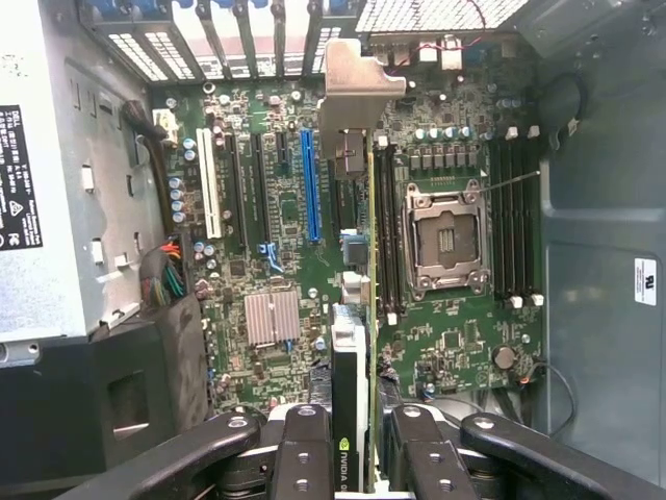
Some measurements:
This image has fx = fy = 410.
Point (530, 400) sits 40 cm from the camera.
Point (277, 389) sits 36 cm from the camera.
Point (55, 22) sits 20 cm from the camera.
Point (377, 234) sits 35 cm from the camera.
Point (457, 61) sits 32 cm from the camera.
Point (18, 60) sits 18 cm from the camera.
